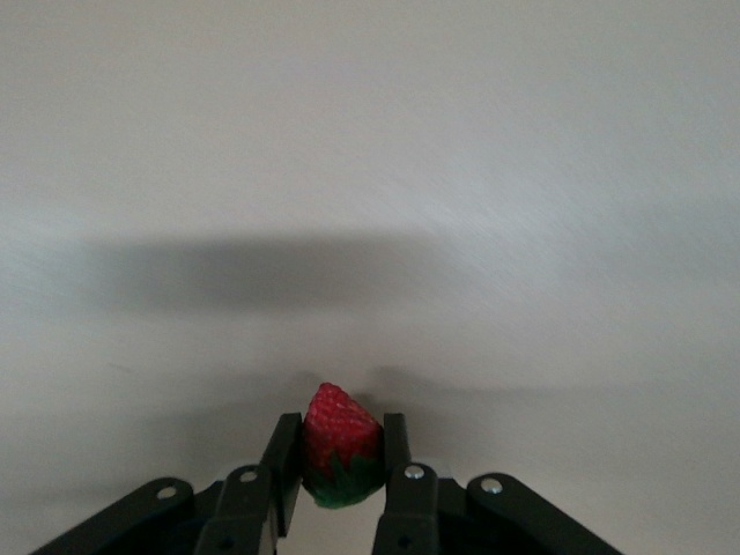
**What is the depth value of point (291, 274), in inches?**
About 7.1 inches

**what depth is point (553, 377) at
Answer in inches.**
About 7.2 inches

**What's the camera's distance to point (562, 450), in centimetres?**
About 18.5 centimetres

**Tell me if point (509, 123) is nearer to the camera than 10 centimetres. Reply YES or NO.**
NO

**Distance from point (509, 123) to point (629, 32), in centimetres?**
About 5.8 centimetres

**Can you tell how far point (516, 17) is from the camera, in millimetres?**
About 173 millimetres

